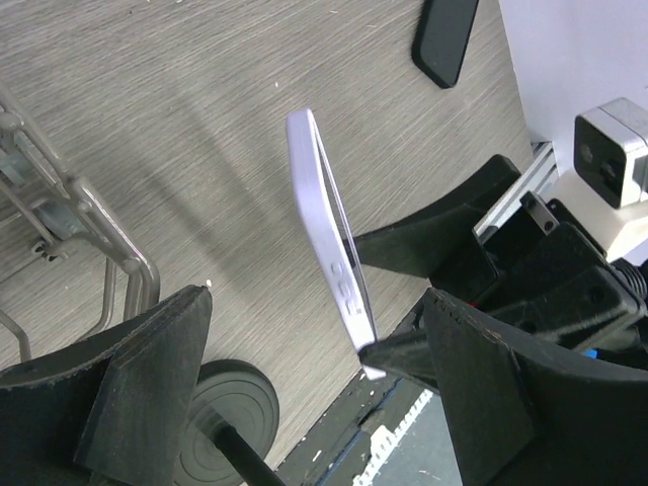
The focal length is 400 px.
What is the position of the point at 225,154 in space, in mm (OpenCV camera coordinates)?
(-78, -71, 310)

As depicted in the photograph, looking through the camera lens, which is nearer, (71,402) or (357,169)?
(71,402)

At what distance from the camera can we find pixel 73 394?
64 mm

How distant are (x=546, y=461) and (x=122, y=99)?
0.960 feet

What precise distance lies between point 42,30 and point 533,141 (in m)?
0.671

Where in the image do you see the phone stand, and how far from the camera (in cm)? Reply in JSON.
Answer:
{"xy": [231, 414], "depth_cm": 31.9}

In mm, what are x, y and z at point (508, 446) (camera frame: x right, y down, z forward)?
(38, 41, 81)

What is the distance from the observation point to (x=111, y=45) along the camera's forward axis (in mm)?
255

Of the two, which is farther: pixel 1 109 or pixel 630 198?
pixel 630 198

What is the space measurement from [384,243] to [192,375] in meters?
0.160

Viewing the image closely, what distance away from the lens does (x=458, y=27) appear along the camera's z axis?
45.3cm

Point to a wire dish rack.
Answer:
(96, 229)

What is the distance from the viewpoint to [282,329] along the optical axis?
361mm

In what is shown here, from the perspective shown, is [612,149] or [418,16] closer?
[612,149]

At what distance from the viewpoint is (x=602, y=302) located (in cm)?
17.2

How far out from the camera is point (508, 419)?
8.1 centimetres

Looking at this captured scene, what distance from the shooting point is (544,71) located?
0.562 meters

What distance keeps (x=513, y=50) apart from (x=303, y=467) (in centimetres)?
59.5

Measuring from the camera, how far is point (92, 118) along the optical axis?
0.829 feet
